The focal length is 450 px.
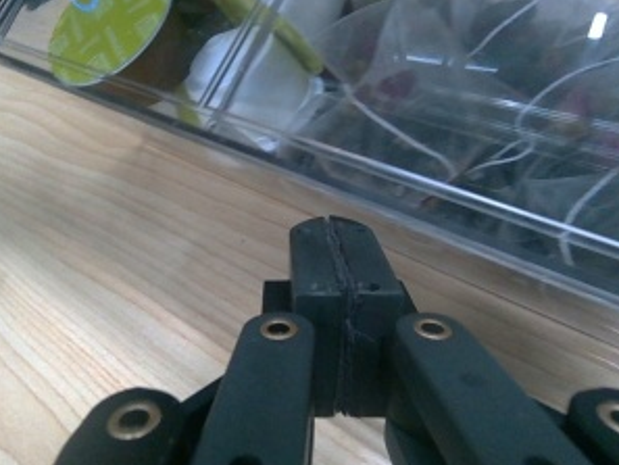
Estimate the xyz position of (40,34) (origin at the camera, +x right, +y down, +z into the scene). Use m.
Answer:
(-0.108, -0.079, 0.175)

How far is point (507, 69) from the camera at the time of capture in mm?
133

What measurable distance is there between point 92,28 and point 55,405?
13.7 cm

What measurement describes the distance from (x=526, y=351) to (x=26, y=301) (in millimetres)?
203

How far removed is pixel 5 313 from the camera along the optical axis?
0.634 feet

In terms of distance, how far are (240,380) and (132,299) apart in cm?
14.5

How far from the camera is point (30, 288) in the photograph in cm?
20.0

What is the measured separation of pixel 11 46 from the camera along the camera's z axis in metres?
0.177

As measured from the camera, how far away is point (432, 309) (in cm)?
16.7

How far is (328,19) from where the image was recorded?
15.4cm

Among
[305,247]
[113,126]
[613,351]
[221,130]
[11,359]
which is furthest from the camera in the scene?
[113,126]

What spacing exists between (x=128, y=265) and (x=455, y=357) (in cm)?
17.0

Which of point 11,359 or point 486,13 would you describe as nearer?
point 486,13

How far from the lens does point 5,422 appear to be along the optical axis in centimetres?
16.1

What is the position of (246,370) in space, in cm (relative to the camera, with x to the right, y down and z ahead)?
(-0.9, 1.9, 6.2)

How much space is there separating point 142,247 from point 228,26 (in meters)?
0.105

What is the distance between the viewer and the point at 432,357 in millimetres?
65

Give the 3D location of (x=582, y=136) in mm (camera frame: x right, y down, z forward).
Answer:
(69, -24, 118)

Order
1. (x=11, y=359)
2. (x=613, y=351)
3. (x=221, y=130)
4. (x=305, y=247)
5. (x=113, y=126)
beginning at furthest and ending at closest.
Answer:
1. (x=113, y=126)
2. (x=11, y=359)
3. (x=613, y=351)
4. (x=221, y=130)
5. (x=305, y=247)

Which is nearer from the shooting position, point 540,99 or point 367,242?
point 367,242

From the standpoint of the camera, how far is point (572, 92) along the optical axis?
0.406 feet

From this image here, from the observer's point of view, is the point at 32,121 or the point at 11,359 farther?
the point at 32,121

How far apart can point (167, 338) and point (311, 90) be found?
0.108 metres
